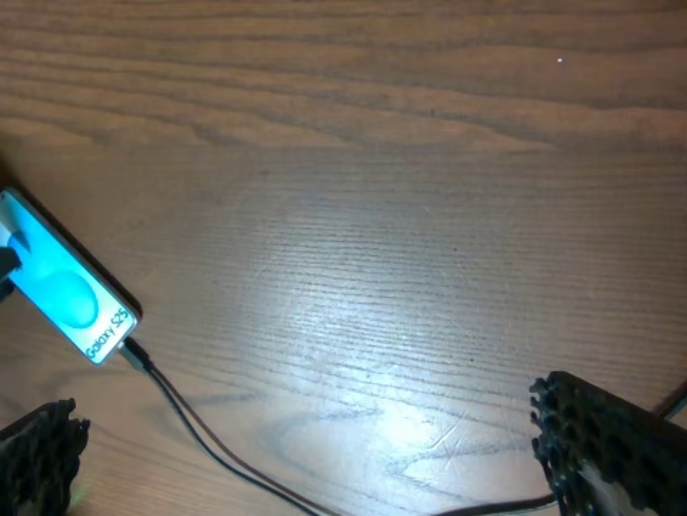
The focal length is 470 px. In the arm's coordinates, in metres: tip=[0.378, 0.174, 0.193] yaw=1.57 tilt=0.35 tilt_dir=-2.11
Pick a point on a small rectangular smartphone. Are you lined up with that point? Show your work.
Small rectangular smartphone: pixel (56, 278)
Going straight down, the gripper lands at: (389, 234)
Error right in the picture ≈ -0.249 m
Error up in the picture ≈ -0.051 m
Picture right, in the arm's axes = (cos(yaw), sin(yaw)) = (cos(1.57), sin(1.57)) = (0.001, 1.000)
Picture up, in the arm's axes = (-sin(yaw), cos(yaw)) = (-1.000, 0.001)
Move = error right · picture right + error up · picture up = -0.249 · (0.001, 1.000) + (-0.051) · (-1.000, 0.001) = (0.051, -0.249) m
Goal = tip + move = (0.378, 0.174) + (0.051, -0.249) = (0.429, -0.075) m
Length of the move = √(0.051² + (-0.249)²) = 0.254 m
Lined up (within 0.02 m)? 0.254 ≥ 0.02, so no
